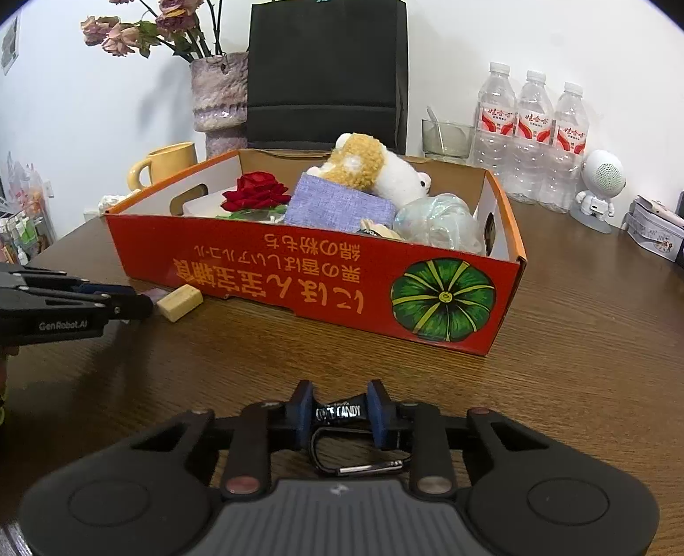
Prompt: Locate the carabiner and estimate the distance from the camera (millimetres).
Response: (357, 452), 141 mm

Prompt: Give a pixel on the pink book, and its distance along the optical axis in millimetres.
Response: not in frame

